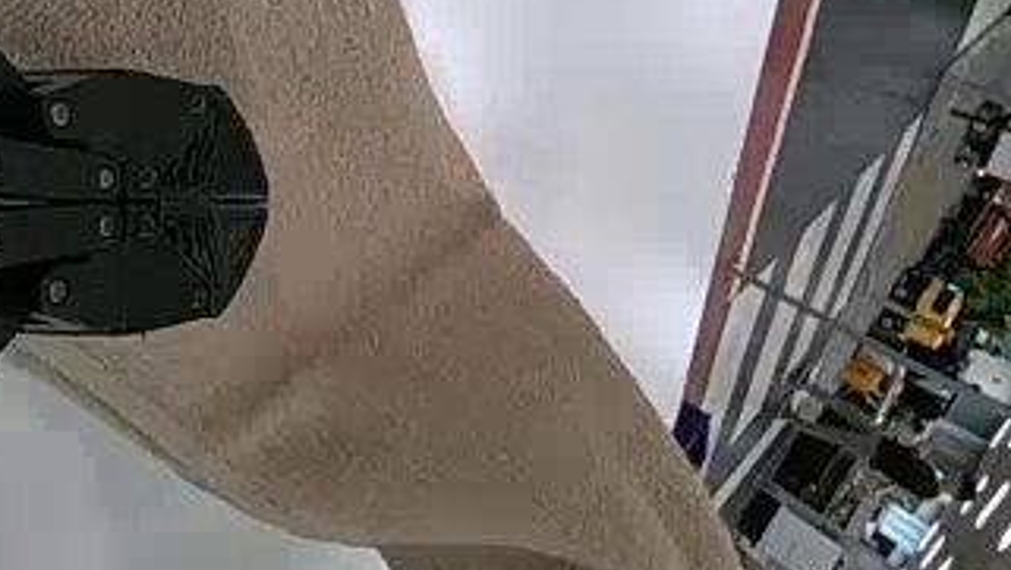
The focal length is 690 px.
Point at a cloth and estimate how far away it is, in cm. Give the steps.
Pixel: (404, 404)
Endpoints: (116, 417), (490, 196)
Apparent size = sqrt((490 - 116)**2 + (417 - 196)**2) = 434 px
Physical size ~ 18.1 cm
Depth = focal length * physical size / apparent size = 690 * 18.1 / 434 = 28.8 cm
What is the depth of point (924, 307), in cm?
798.0
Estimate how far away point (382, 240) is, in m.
0.301
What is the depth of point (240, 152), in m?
0.181
